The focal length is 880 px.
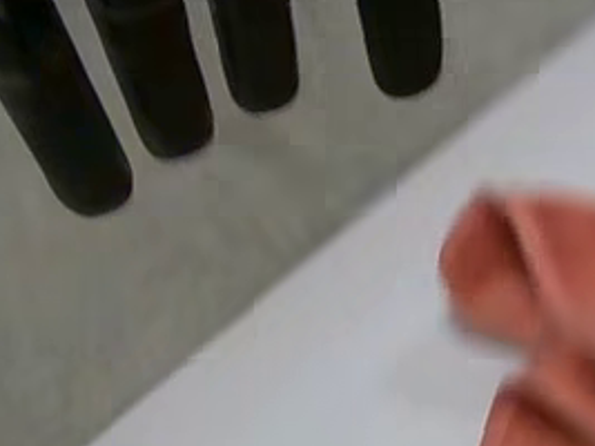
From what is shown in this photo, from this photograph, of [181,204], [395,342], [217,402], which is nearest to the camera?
[395,342]

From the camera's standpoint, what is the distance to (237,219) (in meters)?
0.689

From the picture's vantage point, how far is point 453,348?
43.4cm

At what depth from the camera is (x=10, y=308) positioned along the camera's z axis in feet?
2.065

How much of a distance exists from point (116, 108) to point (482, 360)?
1.163ft

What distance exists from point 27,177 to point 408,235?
0.265 meters

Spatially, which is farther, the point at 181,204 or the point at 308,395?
the point at 181,204

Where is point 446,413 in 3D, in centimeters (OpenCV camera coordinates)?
(6.7, 8.6, 38.6)

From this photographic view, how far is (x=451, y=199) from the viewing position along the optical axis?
2.034 ft

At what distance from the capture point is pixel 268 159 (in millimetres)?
697

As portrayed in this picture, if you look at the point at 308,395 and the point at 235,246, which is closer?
the point at 308,395

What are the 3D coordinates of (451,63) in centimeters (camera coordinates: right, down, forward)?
(13.2, -13.4, 75.5)

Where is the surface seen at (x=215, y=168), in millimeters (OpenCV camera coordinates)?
(-60, -40, 681)

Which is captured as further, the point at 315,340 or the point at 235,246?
the point at 235,246

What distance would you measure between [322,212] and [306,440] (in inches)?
11.70

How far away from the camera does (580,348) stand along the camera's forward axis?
35.5 cm

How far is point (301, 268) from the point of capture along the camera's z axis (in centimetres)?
70.0

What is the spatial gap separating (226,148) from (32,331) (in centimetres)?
19.4

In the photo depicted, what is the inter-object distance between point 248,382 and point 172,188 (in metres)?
0.176

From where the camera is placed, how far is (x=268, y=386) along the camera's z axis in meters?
0.535

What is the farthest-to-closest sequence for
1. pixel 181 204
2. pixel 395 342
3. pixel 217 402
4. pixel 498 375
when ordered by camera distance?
1. pixel 181 204
2. pixel 217 402
3. pixel 395 342
4. pixel 498 375

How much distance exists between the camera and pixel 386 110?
73.4cm

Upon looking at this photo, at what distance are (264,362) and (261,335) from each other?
0.052 meters
